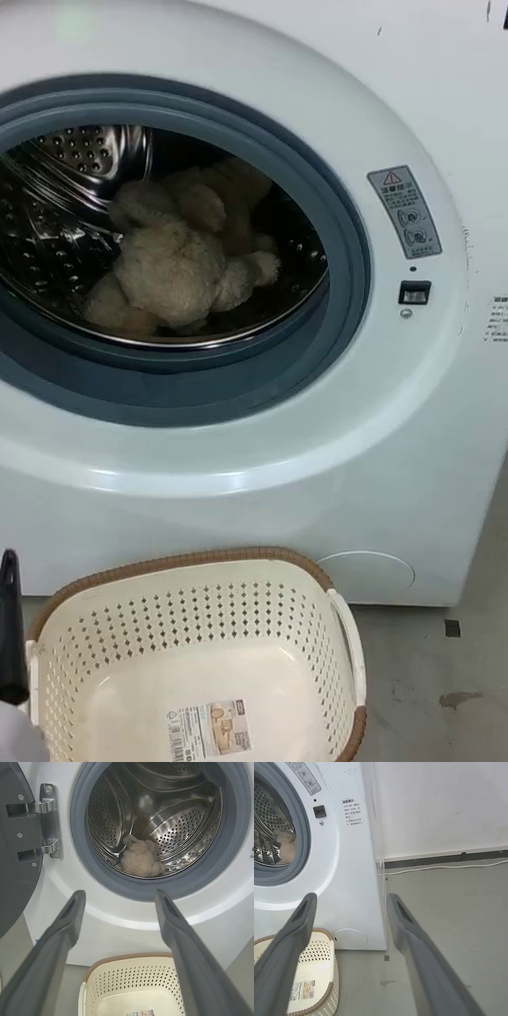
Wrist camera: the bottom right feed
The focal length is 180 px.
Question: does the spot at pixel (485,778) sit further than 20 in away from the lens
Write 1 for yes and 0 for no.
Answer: 1

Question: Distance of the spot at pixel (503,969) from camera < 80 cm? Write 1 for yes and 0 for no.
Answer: 1

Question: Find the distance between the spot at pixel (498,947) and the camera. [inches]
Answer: Approximately 24.0 in

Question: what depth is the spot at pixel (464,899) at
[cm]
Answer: Approximately 78.0 cm

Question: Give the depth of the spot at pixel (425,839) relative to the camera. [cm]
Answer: Approximately 90.6 cm

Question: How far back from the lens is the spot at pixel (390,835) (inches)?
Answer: Approximately 35.0 in

